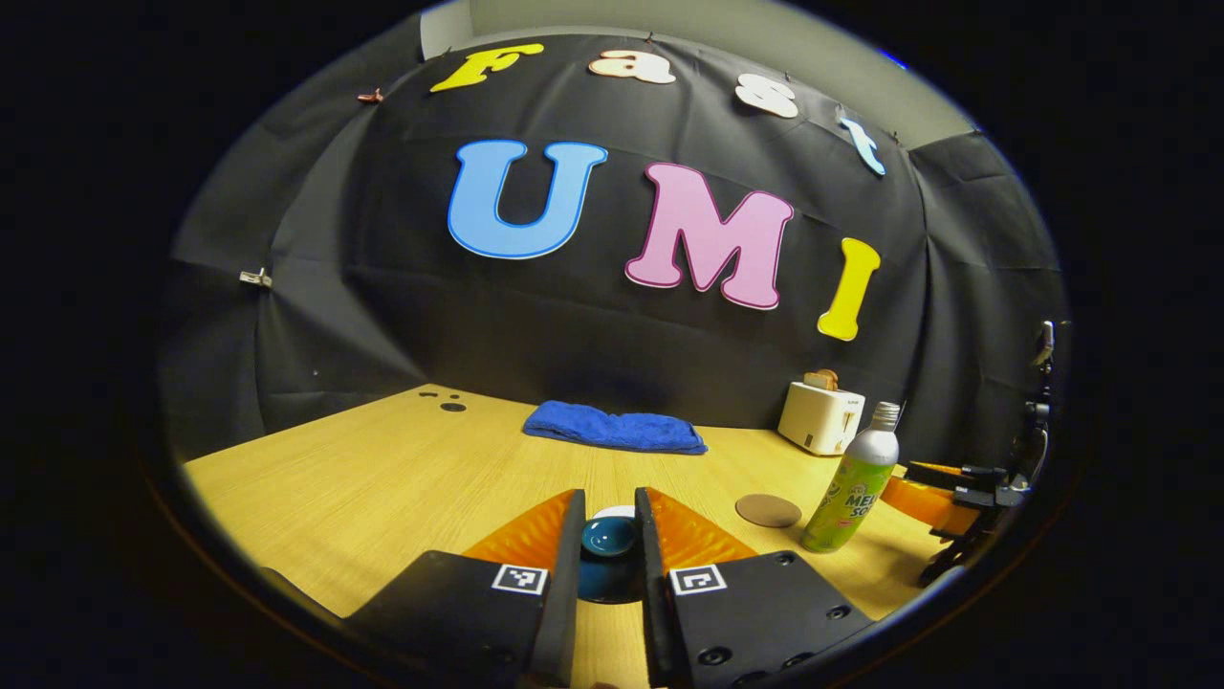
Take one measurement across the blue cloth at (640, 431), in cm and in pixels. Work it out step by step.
Actual span ~ 35.3 cm
Opposite edges: (528, 417), (702, 440)
Span in the image = sqrt((702 - 528)**2 + (440 - 417)**2) = 176 px
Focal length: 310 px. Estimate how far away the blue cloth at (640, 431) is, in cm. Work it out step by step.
Depth = focal length * actual span / span in the image = 310 * 35.3 / 176 = 62.2 cm
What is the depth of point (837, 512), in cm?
21.4
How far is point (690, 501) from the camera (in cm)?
36.8
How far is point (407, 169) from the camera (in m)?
0.514
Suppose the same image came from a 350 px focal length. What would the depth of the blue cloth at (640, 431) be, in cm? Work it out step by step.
Depth = focal length * actual span / span in the image = 350 * 35.3 / 176 = 70.2 cm
